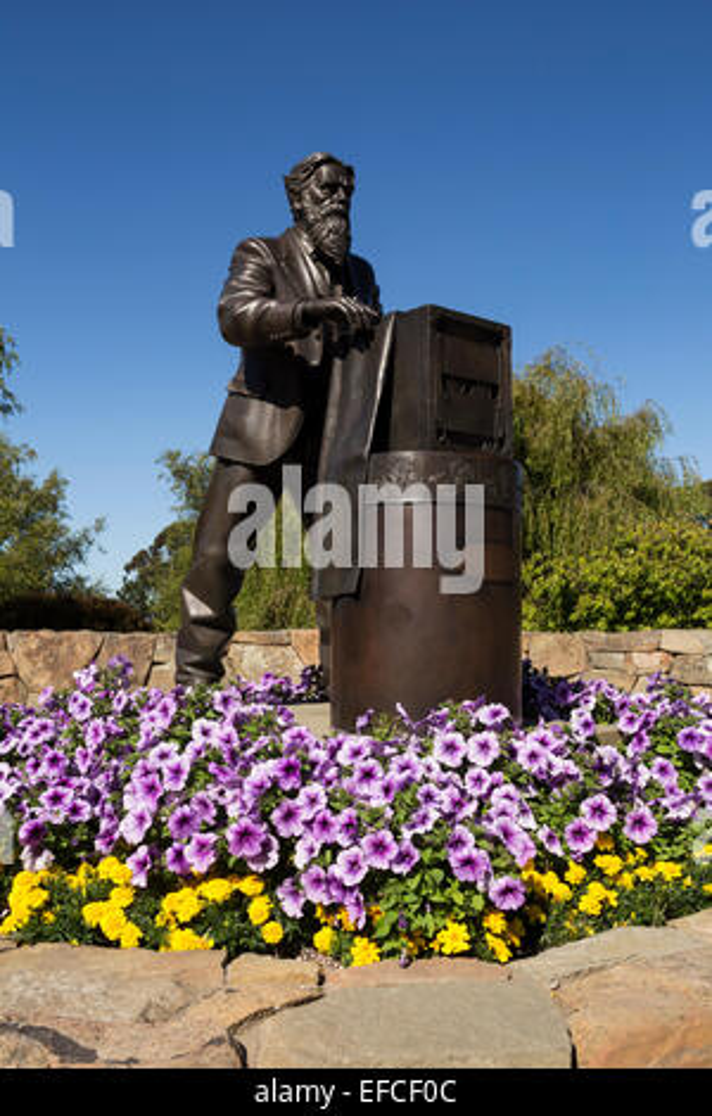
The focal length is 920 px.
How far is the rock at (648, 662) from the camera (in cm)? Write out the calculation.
Edges: (631, 661), (670, 658)
True span ≈ 33.5 cm
Apparent span = √((670 - 631)² + (661 - 658)²) = 39 px
Distance = focal length · true span / apparent span = 920 · 33.5 / 39 = 790.3 cm
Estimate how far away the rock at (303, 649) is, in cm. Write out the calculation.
Edges: (304, 629), (304, 665)
True span ≈ 28.5 cm
Apparent span = 665 - 629 = 36 px
Distance = focal length · true span / apparent span = 920 · 28.5 / 36 = 728.3 cm
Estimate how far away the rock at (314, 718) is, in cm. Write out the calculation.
Edges: (289, 708), (330, 708)
True span ≈ 19.3 cm
Apparent span = 330 - 289 = 41 px
Distance = focal length · true span / apparent span = 920 · 19.3 / 41 = 433.1 cm
